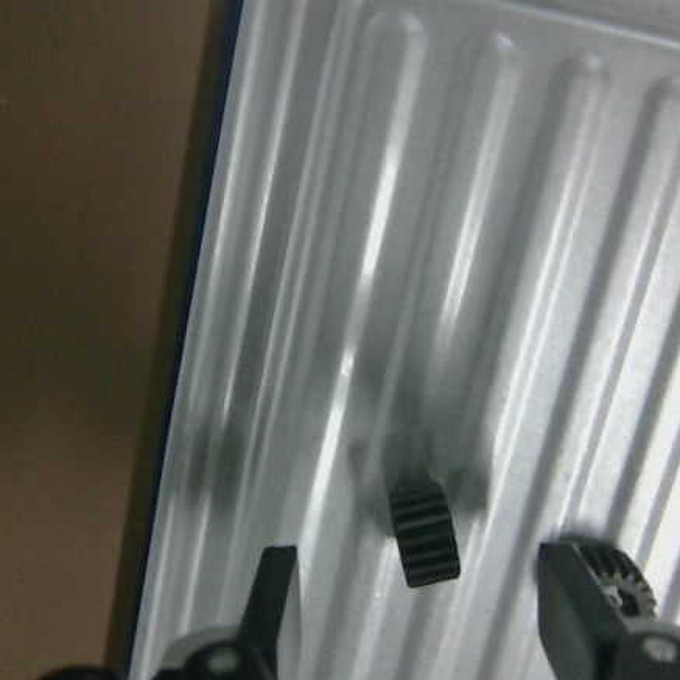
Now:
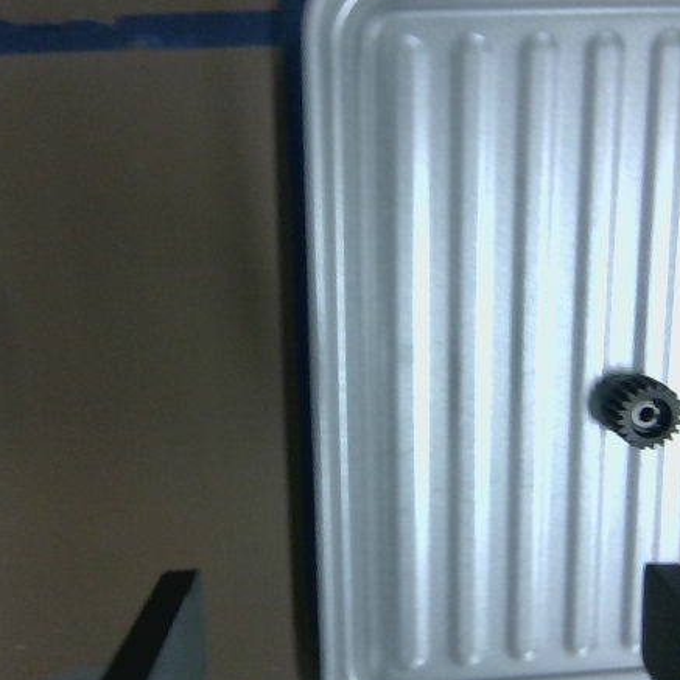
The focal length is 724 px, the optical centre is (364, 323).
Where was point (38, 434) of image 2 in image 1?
out of view
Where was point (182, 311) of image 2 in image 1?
[13, 310]
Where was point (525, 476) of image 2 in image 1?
[422, 636]
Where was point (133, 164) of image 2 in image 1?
out of view
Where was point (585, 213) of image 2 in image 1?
[589, 317]
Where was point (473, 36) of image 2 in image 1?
[496, 36]
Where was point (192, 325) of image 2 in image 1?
[22, 332]
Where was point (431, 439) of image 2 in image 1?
[310, 559]
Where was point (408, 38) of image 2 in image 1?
[407, 14]
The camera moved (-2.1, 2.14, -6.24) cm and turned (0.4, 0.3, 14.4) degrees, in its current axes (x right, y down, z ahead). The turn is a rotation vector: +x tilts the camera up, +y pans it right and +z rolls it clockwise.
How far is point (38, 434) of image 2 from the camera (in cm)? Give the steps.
Same point in image 1: out of view, so can't triangulate
Depth by eye ≈ 22.6 cm
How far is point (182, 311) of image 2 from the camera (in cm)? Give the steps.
Same point in image 1: (13, 310)
Lens distortion: small
With the camera's turn undone = (13, 310) rotated by (-0.4, -0.3, -14.4) degrees = (17, 403)
Disparity in x = 17 − 182 = -165 px
Pixels from centre = 17 − 364 = -347 px
Depth = (focal length × move right − pixels from centre × move ahead) / disparity = (724 × (-2.1) − (-347) × (-6.24)) / (-165) = (-1520.4 − 2165.28) / (-165) = -3685.68 / (-165) = 22.3 cm
